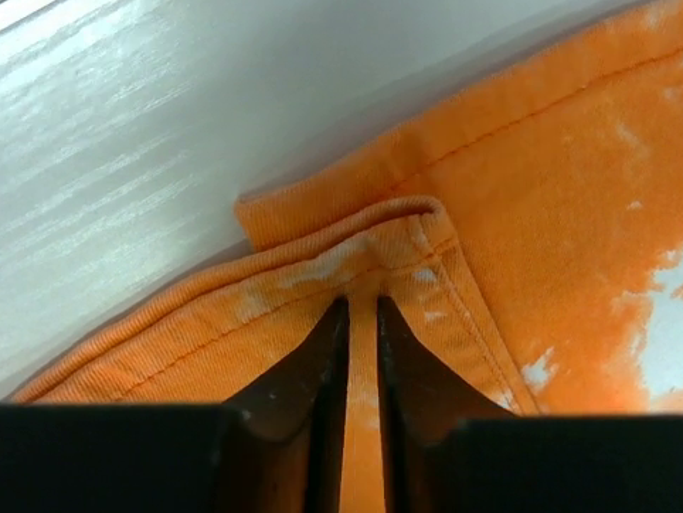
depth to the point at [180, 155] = 12 centimeters
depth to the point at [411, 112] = 13 centimeters
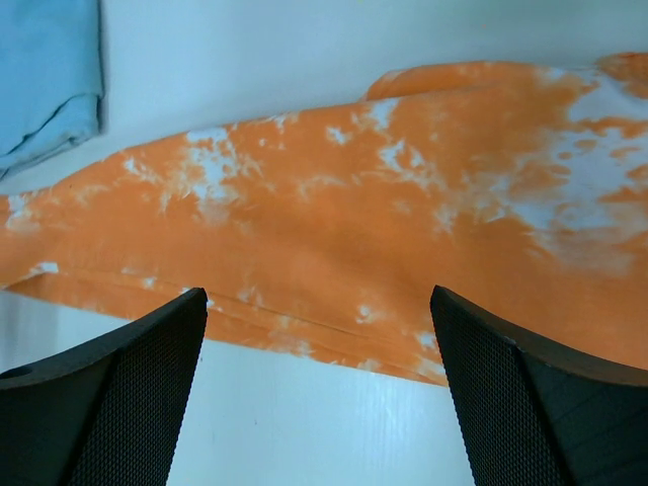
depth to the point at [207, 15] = 40 centimeters
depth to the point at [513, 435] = 9 centimeters
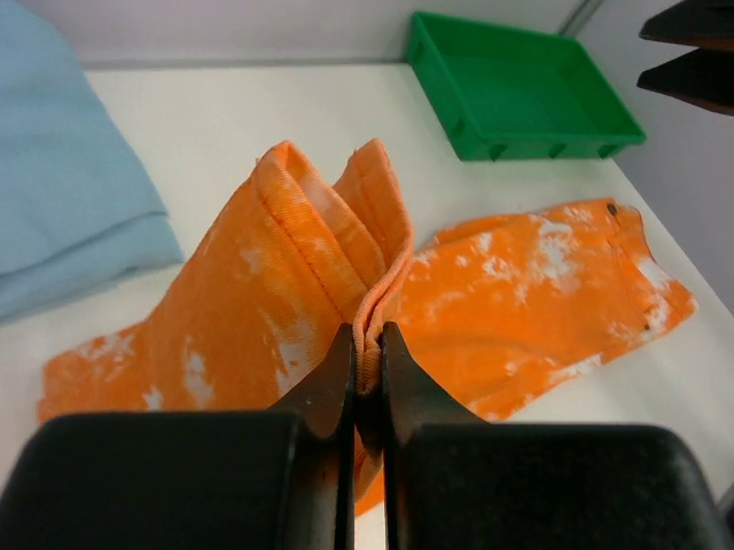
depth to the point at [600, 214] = 63 centimeters
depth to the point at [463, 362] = 45 centimeters
